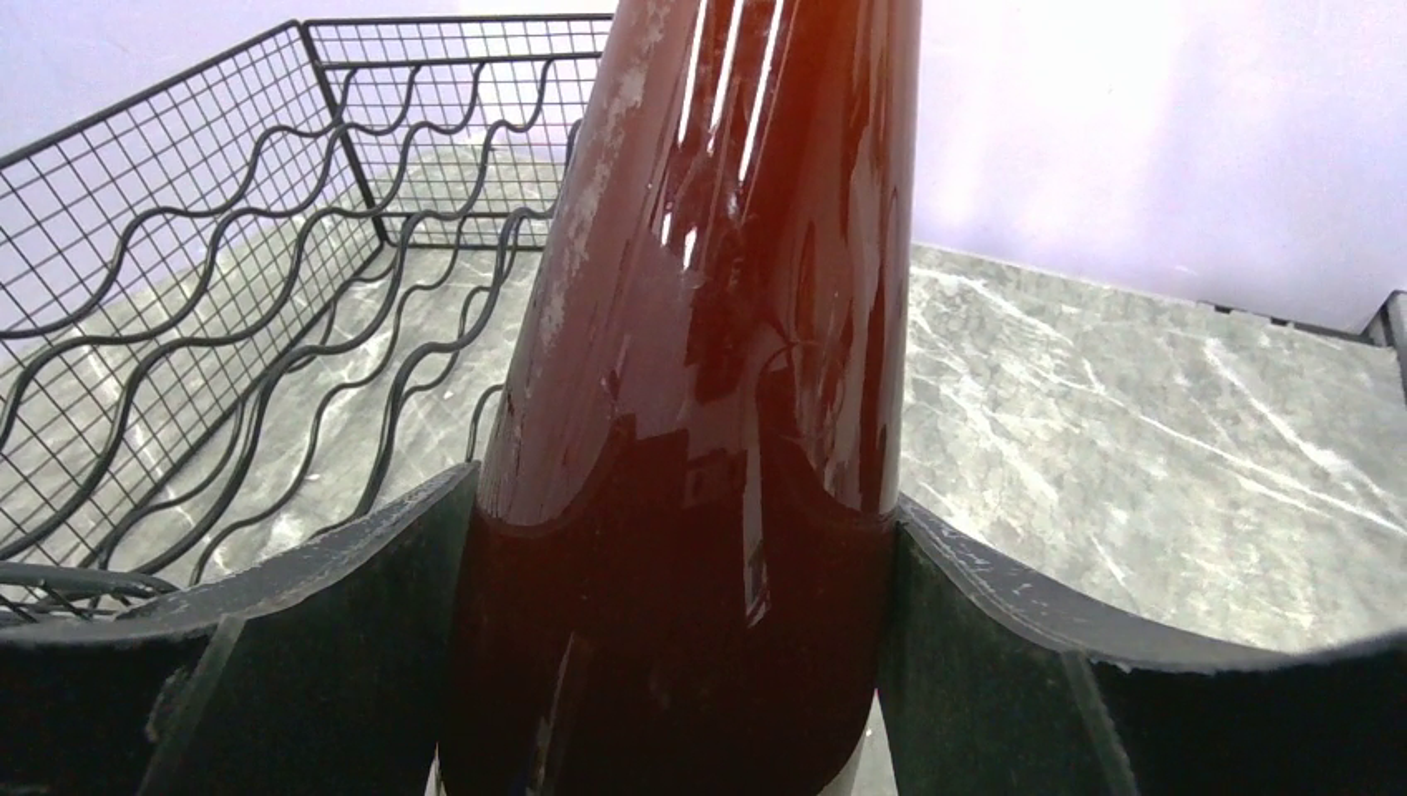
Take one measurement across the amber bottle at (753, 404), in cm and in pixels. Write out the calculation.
Real size ≈ 5.7 cm
Edges: (508, 379), (897, 420)
Size in the image = √((897 - 508)² + (420 - 379)²) = 391 px
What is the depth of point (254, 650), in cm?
7.0
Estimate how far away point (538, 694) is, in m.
0.09
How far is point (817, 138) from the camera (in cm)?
9.1
